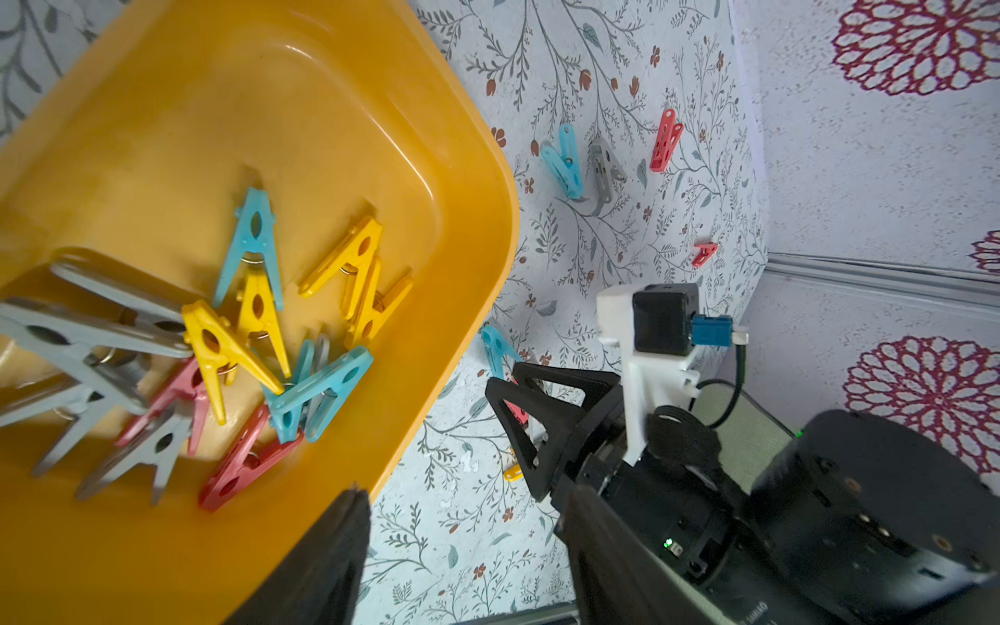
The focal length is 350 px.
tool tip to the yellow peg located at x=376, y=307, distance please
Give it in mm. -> About 146 mm.
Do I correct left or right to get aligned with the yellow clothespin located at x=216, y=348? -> Left.
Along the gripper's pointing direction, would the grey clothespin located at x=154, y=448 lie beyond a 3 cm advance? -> Yes.
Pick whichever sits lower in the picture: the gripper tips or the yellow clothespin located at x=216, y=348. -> The gripper tips.
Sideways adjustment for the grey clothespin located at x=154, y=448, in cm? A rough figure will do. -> 14 cm left.
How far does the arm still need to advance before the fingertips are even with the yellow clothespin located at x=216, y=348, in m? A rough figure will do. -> About 0.07 m.
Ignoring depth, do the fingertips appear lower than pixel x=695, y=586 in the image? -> No.
